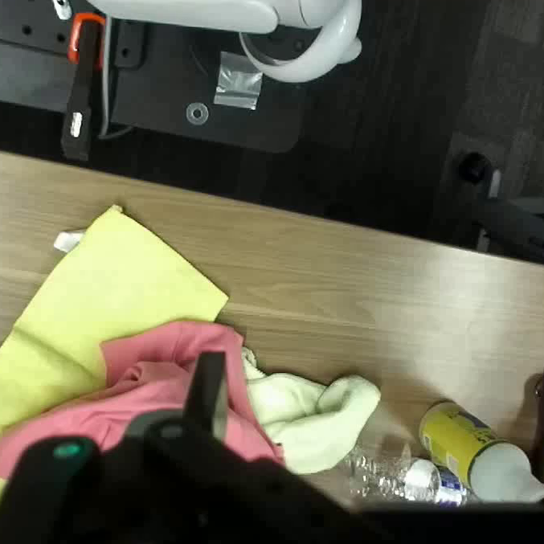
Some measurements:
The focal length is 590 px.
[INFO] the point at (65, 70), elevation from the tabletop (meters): 0.053
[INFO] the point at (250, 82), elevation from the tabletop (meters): 0.057
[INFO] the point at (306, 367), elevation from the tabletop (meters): 0.000
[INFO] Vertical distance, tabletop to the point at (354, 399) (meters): 0.043
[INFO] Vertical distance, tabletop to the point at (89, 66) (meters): 0.083
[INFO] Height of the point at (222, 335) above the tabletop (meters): 0.029
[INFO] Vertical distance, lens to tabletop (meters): 0.599
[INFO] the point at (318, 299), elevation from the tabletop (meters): 0.000
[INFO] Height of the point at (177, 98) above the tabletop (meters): 0.051
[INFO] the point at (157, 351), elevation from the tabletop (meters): 0.025
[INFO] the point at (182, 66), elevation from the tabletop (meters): 0.053
